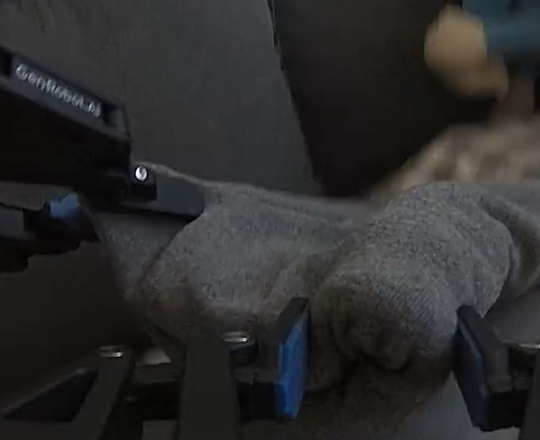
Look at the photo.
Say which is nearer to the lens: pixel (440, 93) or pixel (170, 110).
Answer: pixel (170, 110)
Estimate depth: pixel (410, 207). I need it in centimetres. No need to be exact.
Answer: approx. 15 cm
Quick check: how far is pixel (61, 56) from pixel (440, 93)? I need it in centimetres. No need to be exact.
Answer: approx. 33 cm
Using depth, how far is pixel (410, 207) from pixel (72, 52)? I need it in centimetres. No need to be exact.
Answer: approx. 30 cm
